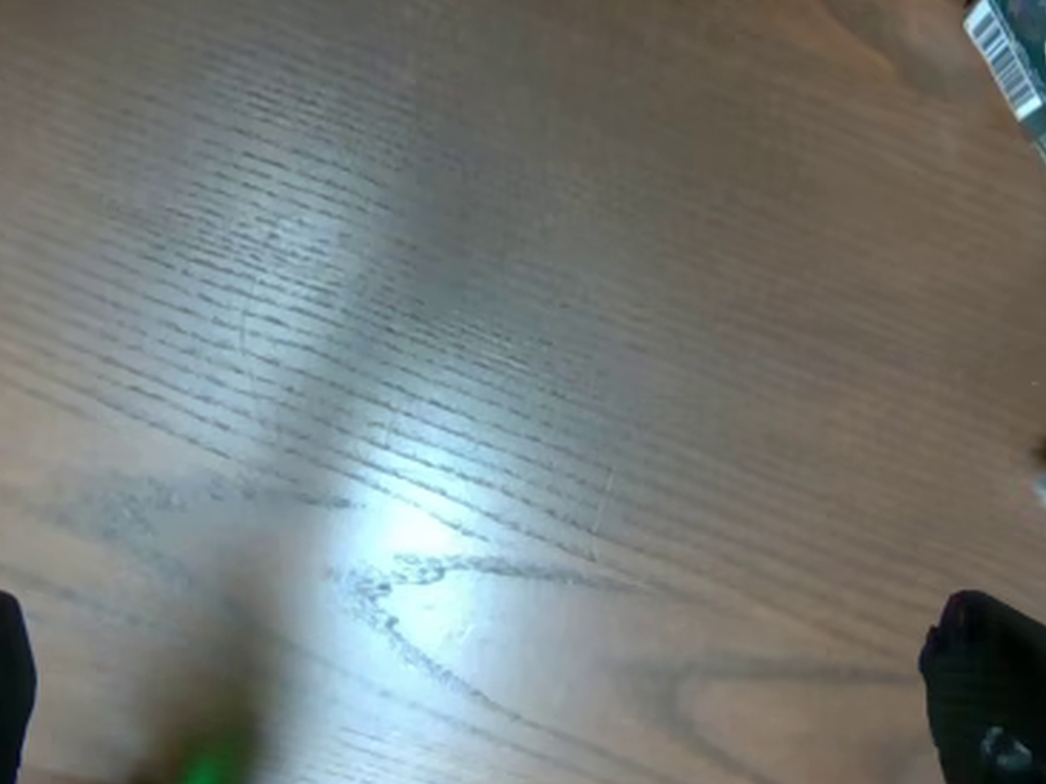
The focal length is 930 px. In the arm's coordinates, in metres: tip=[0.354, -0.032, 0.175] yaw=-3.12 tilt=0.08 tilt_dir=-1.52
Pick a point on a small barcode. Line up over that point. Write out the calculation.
Small barcode: pixel (984, 21)
Where the gripper would land: (467, 206)
Error right in the image ≈ 0.129 m
Error up in the image ≈ 0.053 m
Image right, in the arm's axes = (cos(yaw), sin(yaw)) = (cos(-3.12), sin(-3.12)) = (-1.000, -0.022)
Image up, in the arm's axes = (-sin(yaw), cos(yaw)) = (0.022, -1.000)
Move = error right × image right + error up × image up = 0.129 × (-1.000, -0.022) + 0.053 × (0.022, -1.000) = (-0.128, -0.056) m
New position = tip + move = (0.354, -0.032) + (-0.128, -0.056) = (0.226, -0.088) m
Length of the move = √((-0.128)² + (-0.056)²) = 0.140 m
Lined up to begin with (within 0.02 m)? 0.140 ≥ 0.02, so no
